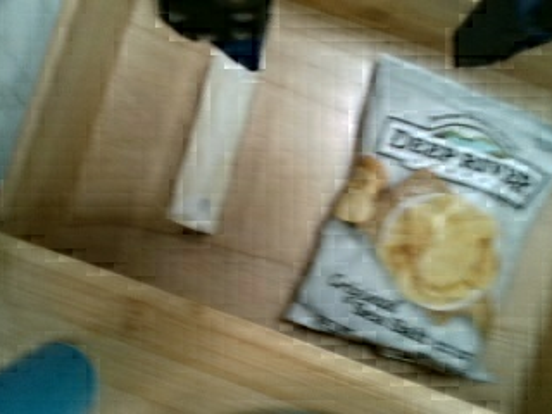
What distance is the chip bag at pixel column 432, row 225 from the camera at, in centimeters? 33
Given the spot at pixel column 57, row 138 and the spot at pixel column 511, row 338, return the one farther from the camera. spot at pixel column 511, row 338
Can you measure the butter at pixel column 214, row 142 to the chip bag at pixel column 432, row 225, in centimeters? 14
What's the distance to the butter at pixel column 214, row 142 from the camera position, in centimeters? 34
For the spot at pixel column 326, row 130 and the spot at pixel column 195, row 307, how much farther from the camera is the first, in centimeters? 10
